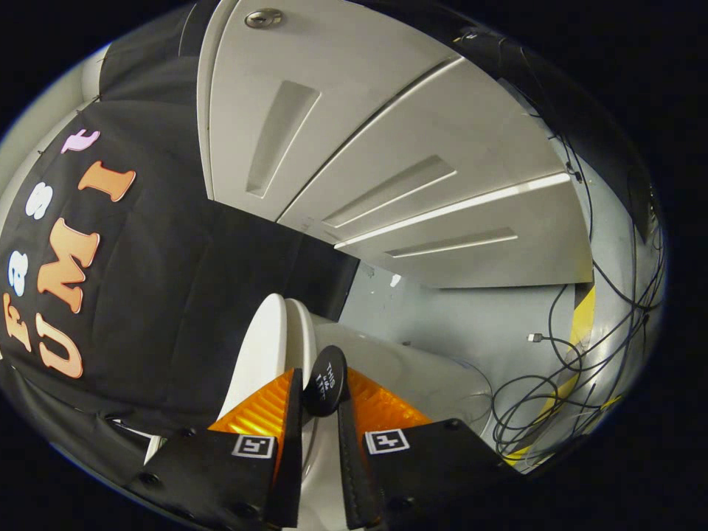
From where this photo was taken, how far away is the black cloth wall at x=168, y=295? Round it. 77 centimetres, roughly.
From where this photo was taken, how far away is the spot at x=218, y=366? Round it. 89 centimetres, roughly.
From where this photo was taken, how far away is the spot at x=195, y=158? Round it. 82 centimetres, roughly.
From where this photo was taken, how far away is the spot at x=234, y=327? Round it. 94 centimetres, roughly.
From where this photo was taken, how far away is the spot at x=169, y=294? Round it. 77 centimetres, roughly.
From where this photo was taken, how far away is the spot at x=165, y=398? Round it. 71 centimetres, roughly.
